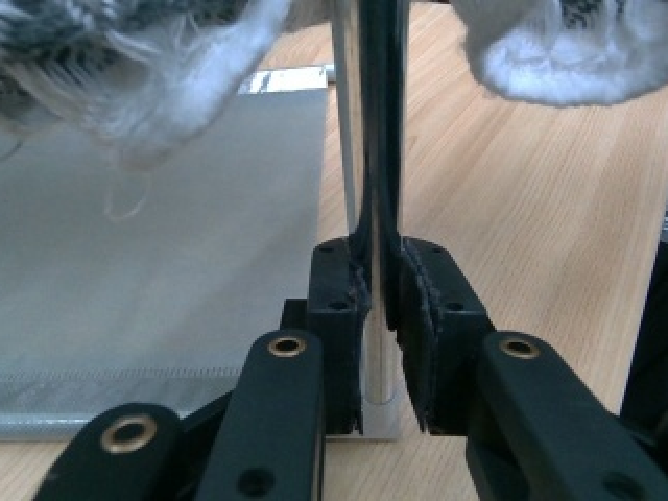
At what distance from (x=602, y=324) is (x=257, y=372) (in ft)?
0.507

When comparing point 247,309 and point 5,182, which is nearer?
point 247,309

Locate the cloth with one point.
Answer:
(97, 63)

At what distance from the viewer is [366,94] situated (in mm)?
70

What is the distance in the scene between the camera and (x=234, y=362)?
171 millimetres

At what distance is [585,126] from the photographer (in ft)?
0.873

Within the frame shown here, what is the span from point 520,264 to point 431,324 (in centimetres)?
13.3

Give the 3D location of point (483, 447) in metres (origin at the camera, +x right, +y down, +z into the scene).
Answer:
(0.024, 0.031, 0.071)

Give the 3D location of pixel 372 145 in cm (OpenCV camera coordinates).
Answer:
(0.6, -1.7, 7.5)

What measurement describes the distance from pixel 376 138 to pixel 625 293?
155 millimetres

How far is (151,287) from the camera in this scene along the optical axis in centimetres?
20.1

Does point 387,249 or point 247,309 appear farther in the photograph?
point 247,309

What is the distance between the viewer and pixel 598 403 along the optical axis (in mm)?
57

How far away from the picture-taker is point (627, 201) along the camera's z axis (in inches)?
8.53

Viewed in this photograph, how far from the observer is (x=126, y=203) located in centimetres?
24.7

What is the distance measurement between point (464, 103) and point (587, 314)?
0.173 m

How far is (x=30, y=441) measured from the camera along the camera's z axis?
155mm

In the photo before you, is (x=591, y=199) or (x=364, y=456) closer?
(x=364, y=456)
